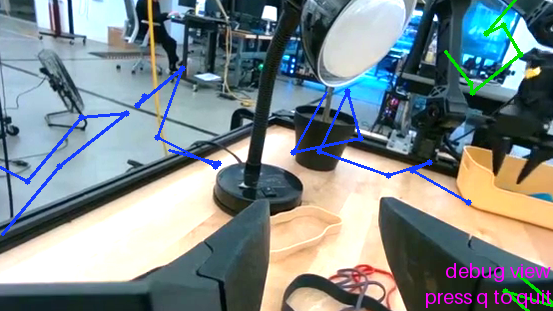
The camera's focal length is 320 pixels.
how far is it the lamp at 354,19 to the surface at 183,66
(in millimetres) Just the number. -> 4607
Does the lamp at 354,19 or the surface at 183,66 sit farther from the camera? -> surface at 183,66
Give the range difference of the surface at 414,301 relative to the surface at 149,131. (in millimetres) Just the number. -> -2835
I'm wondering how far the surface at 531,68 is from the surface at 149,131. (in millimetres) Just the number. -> 2867
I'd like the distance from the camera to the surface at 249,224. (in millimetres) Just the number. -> 85
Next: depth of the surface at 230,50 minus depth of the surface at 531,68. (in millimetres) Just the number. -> 3886
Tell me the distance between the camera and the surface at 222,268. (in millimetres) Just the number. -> 63
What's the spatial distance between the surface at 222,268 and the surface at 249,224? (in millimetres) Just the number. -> 23
